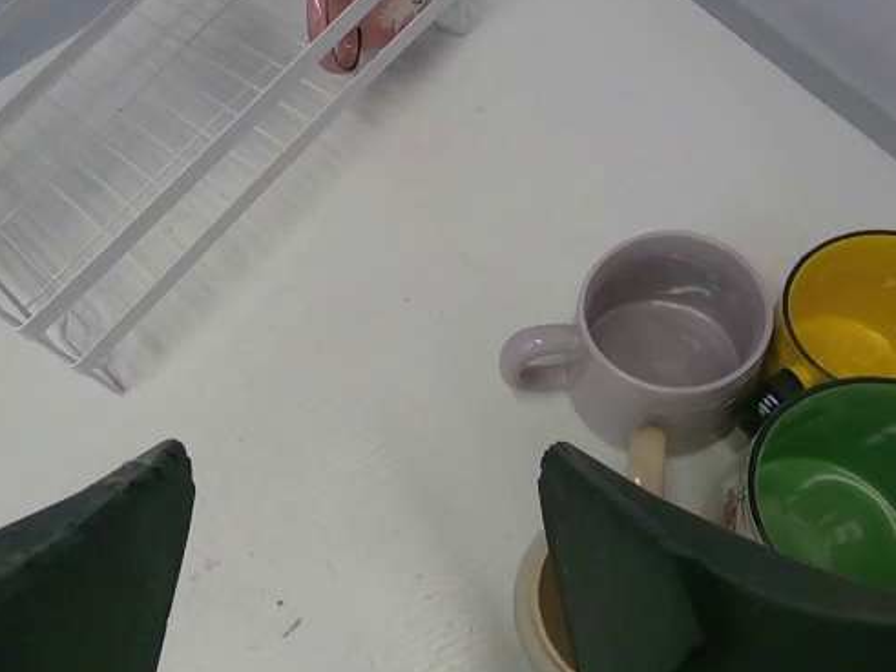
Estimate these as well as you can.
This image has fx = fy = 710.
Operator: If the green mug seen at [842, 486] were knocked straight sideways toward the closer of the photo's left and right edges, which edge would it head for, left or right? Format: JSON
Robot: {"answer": "right"}
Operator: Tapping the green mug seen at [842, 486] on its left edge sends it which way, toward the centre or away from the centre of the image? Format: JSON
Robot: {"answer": "away from the centre"}
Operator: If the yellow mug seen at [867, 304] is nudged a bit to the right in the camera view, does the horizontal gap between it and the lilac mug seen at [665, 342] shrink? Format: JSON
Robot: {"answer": "no"}
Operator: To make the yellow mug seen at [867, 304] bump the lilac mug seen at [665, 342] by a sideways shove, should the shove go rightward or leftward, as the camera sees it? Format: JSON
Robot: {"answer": "leftward"}
